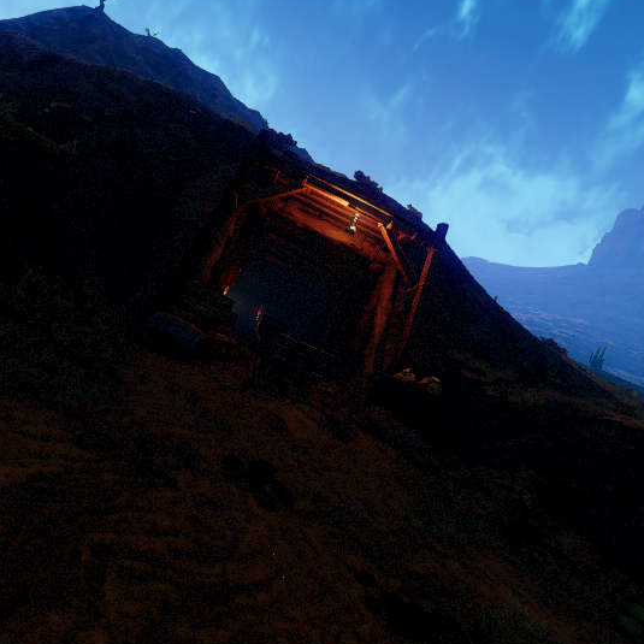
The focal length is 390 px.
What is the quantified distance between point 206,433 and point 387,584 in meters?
2.23

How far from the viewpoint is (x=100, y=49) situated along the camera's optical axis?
99.1ft

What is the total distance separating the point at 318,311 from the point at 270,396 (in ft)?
45.5

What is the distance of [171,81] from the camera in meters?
33.3

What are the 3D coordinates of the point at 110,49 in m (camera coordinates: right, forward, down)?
(-17.62, 30.84, -22.62)

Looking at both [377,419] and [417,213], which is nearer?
[377,419]

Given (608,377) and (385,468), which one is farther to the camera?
(608,377)

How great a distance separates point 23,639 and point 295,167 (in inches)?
348

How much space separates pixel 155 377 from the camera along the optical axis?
5152 mm

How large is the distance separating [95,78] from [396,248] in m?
11.9

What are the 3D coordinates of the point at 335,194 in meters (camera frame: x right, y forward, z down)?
(0.29, 8.69, -2.90)

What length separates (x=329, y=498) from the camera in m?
3.79

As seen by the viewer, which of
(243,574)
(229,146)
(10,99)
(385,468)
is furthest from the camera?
(229,146)

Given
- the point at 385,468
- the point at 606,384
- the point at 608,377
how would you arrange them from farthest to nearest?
the point at 608,377, the point at 606,384, the point at 385,468

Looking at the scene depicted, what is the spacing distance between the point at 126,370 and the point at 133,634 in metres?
3.87

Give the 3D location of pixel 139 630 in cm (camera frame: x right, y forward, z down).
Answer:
(-71, 148, 119)

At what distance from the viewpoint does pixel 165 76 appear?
33.1m

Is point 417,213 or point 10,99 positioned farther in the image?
point 417,213

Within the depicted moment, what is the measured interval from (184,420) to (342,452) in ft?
8.58

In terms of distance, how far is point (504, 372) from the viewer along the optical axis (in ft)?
34.4

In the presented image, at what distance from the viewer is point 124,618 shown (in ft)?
4.93

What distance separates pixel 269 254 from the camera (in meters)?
15.6

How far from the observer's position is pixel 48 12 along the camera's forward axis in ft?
102
